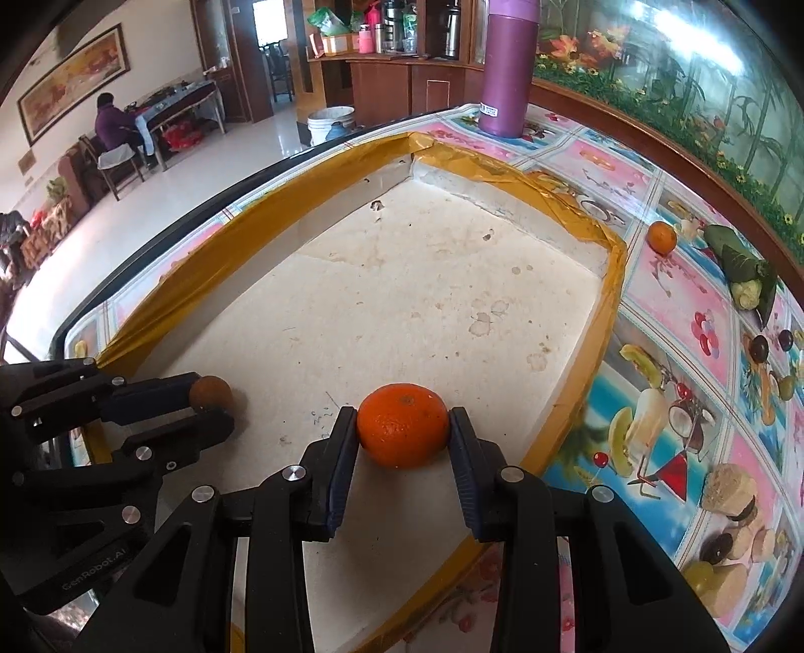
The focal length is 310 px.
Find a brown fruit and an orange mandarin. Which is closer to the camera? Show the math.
Brown fruit: pixel (211, 393), depth ≈ 12.6 cm
Orange mandarin: pixel (403, 432), depth ≈ 10.1 cm
Compare the depths: 10.1 < 12.6
Answer: orange mandarin
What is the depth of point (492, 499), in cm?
7.1
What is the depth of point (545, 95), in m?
0.791
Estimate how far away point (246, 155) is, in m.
2.064
